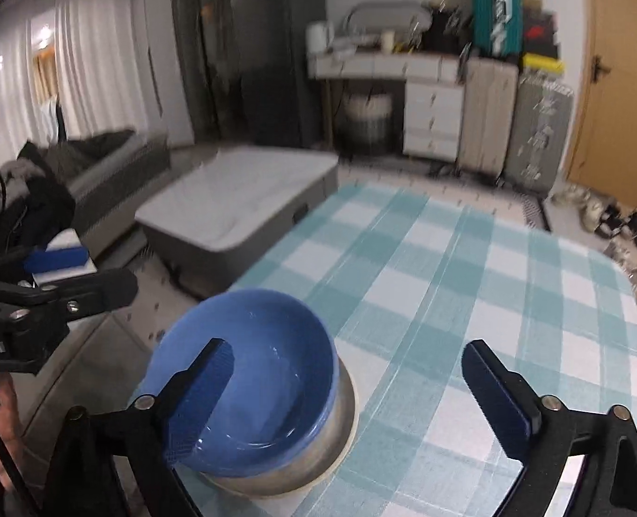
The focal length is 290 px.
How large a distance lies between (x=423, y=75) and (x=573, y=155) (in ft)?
4.263

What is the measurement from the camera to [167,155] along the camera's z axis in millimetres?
1457

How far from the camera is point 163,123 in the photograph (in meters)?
2.443

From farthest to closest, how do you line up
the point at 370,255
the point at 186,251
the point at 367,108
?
the point at 367,108 > the point at 186,251 > the point at 370,255

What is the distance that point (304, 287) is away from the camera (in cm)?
41.9

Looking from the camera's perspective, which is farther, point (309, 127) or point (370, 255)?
point (309, 127)

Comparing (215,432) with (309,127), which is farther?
(309,127)

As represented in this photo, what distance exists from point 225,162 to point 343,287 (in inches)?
37.01

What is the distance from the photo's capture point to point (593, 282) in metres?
0.339

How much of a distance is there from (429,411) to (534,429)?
0.249m

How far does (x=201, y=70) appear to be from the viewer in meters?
1.975

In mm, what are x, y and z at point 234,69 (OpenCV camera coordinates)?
(-705, -1501, 1870)

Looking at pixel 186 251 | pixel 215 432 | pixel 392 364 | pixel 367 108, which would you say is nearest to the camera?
pixel 215 432

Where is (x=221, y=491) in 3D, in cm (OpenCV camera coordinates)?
(-10.8, 23.6, 21.0)

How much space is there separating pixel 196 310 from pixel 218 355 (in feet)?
0.537

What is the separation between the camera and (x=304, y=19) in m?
1.473

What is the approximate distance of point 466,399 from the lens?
0.853 ft

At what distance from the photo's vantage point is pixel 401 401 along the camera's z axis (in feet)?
0.903

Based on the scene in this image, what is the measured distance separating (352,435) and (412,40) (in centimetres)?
182.1

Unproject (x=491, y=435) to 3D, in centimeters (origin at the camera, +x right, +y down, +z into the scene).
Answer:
(17.8, 19.0, 22.1)

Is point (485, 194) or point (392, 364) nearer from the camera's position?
point (392, 364)

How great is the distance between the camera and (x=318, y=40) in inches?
57.99

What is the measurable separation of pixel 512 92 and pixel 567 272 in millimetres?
1314
